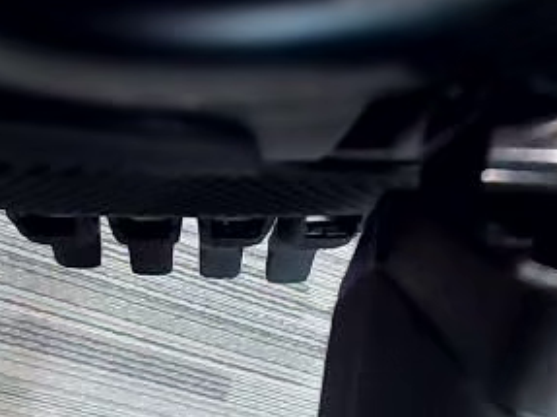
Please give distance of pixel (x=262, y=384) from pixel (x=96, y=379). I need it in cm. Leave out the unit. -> 17.8
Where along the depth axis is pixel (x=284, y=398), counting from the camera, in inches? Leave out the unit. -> 23.5
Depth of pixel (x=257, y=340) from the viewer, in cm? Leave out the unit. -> 60.3
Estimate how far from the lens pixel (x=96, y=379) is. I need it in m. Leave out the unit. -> 0.512
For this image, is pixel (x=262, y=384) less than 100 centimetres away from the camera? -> Yes.
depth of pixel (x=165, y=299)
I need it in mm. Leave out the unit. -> 571
